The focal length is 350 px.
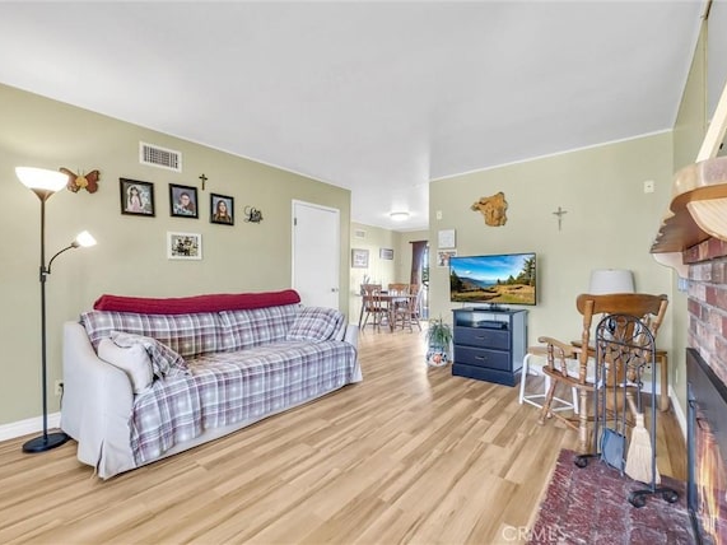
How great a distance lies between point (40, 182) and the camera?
210cm

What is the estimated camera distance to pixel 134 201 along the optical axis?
114 inches

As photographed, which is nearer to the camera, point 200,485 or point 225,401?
point 200,485

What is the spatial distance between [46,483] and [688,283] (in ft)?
10.6

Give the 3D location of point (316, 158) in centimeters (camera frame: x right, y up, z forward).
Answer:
(-51, 122, 374)

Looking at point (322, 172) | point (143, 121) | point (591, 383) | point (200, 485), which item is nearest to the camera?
point (200, 485)

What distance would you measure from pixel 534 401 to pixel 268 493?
2.25m

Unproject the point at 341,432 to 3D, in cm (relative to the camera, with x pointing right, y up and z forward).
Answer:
(-15, -109, 237)

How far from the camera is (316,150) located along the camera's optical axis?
11.5 ft

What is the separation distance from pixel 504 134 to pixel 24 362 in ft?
13.5

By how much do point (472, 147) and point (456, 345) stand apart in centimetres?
202

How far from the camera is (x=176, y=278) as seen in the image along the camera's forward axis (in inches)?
125

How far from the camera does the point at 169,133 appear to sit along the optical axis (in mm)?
3099

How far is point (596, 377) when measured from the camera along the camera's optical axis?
5.78ft

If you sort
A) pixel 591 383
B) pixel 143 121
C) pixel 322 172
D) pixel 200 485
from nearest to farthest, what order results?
pixel 200 485
pixel 591 383
pixel 143 121
pixel 322 172

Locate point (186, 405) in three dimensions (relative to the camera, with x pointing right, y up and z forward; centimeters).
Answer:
(-108, -81, 212)

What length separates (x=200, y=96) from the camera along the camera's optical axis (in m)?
2.47

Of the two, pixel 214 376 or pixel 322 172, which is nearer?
pixel 214 376

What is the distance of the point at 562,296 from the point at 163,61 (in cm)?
386

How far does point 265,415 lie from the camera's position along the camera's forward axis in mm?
2576

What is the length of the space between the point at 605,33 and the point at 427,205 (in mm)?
4225

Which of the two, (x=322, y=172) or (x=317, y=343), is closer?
(x=317, y=343)

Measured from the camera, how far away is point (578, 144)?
132 inches
